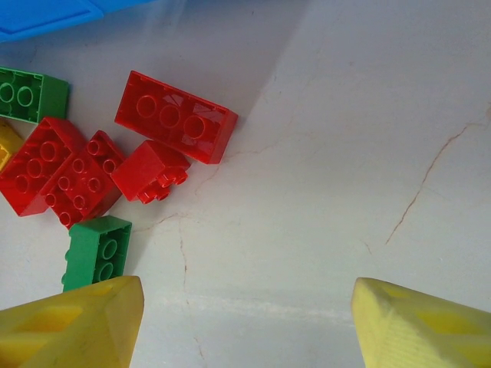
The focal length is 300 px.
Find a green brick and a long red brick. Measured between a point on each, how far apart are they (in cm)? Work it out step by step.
Green brick: pixel (98, 249), depth ≈ 18.3 cm
Long red brick: pixel (176, 115), depth ≈ 16.8 cm
Offset in the image plane ≈ 9.4 cm
Depth offset = 18.3 - 16.8 = 1.5 cm
Total distance = √(offset in the image plane² + depth offset²) = √(9.4² + 1.5²) = 9.5 cm
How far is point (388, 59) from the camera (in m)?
0.157
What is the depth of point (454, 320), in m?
0.070
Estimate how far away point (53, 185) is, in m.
0.195
